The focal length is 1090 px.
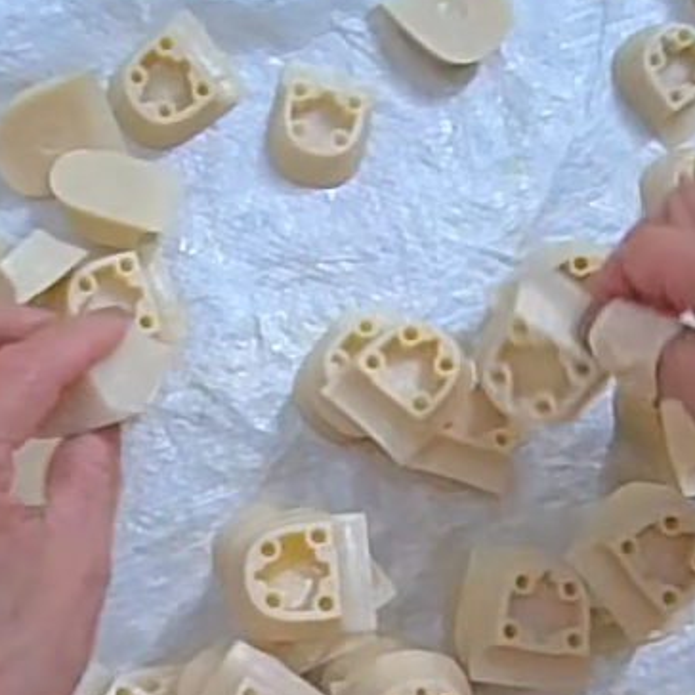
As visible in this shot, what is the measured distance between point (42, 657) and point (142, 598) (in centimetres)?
13.2

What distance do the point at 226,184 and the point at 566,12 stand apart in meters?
0.157

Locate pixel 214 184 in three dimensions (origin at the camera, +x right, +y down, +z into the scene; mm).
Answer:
(-52, -63, 426)

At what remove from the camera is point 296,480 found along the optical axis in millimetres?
408

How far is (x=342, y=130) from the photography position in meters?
0.421

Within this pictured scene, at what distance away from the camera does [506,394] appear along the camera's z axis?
1.087 feet

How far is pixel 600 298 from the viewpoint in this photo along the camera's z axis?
12.71 inches

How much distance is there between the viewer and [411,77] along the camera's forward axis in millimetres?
447

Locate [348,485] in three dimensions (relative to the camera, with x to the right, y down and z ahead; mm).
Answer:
(0, 53, 410)

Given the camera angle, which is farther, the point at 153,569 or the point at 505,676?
the point at 153,569

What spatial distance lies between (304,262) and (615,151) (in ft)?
0.443

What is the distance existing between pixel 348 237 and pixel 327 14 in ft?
0.296

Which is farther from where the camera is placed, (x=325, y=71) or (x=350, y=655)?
(x=325, y=71)

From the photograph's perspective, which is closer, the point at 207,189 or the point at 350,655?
the point at 350,655

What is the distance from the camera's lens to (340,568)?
339 mm

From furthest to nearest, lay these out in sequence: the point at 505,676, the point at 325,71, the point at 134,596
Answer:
1. the point at 325,71
2. the point at 134,596
3. the point at 505,676

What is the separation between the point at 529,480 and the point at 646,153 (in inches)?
5.65

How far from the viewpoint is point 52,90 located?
1.283ft

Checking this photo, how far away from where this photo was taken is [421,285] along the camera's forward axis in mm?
428

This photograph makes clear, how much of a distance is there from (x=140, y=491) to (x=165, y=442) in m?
0.020

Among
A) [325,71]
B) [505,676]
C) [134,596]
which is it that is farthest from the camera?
[325,71]

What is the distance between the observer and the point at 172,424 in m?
0.402

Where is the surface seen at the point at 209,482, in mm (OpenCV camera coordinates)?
(-52, 51, 402)
